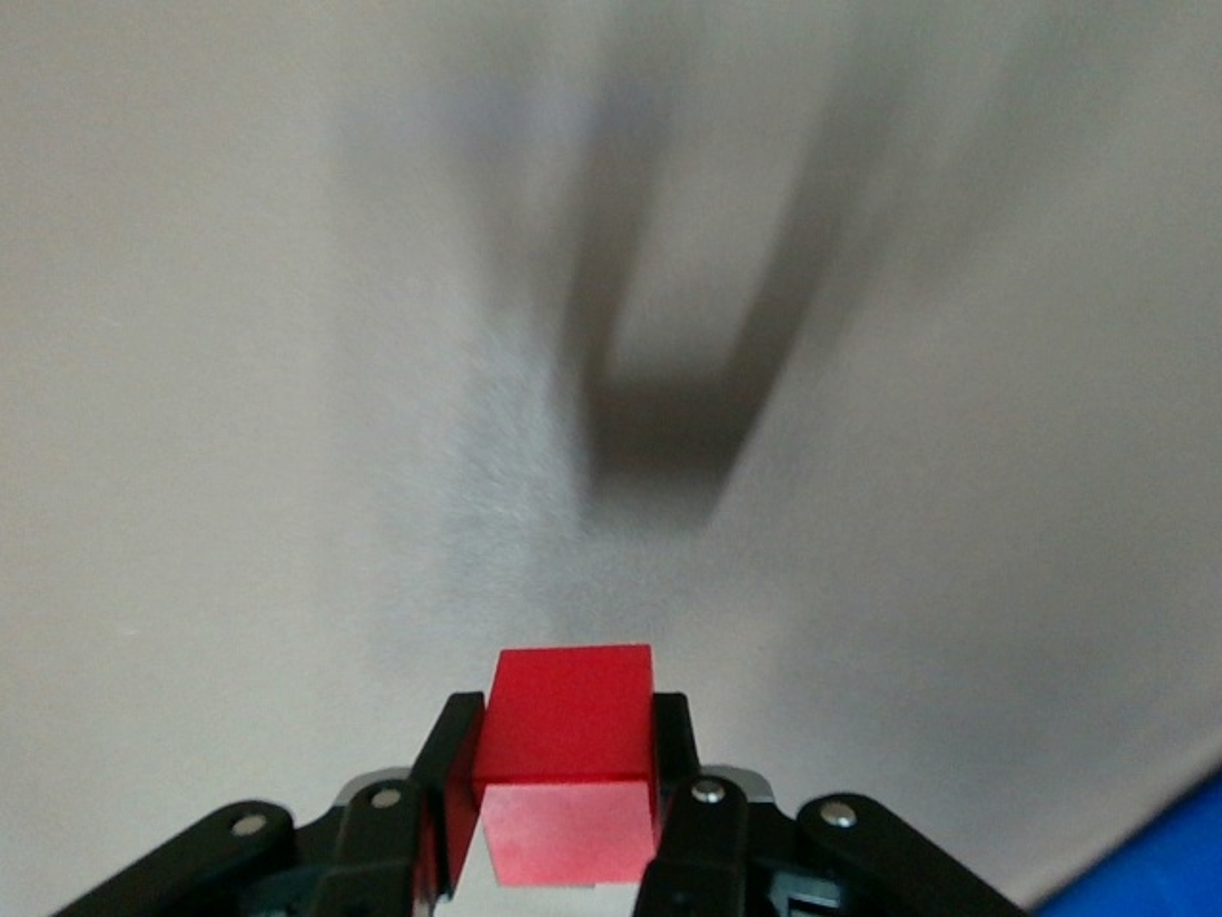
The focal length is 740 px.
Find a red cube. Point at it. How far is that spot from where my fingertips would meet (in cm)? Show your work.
Where the fingertips would meet: pixel (567, 730), depth ≈ 16.4 cm
Red cube: pixel (566, 782), depth ≈ 13.4 cm
Ahead = object depth - fingertip depth = 13.4 - 16.4 = -3.0 cm
Right of the fingertips ≈ 0.2 cm
Down from the fingertips ≈ -0.1 cm
Straight-line distance = √(ahead² + right² + down²) = √((-3.0)² + 0.2² + (-0.1)²) = 3.0 cm
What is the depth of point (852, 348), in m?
0.171
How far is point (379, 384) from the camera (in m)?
0.182
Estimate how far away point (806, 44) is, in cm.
13.8
